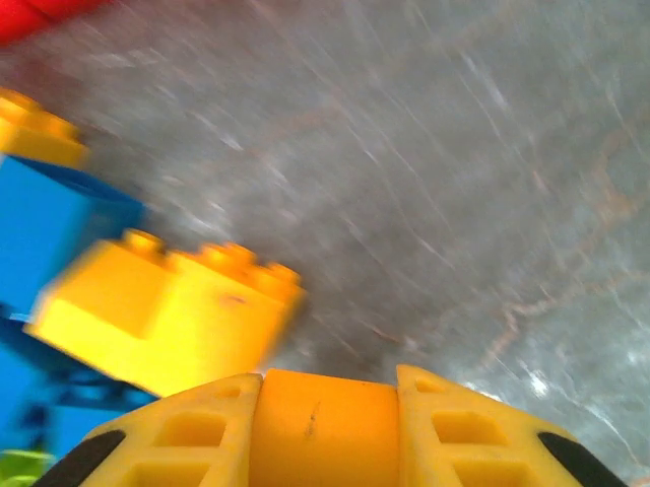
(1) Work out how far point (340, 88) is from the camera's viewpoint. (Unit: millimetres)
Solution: 133 mm
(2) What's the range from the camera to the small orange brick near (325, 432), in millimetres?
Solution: 71 mm
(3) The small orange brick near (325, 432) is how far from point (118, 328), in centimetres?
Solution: 6.9 cm
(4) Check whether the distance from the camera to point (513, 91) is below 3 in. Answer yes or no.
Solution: no
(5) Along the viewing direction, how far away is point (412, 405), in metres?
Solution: 0.071 m
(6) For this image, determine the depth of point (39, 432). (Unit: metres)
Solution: 0.119 m
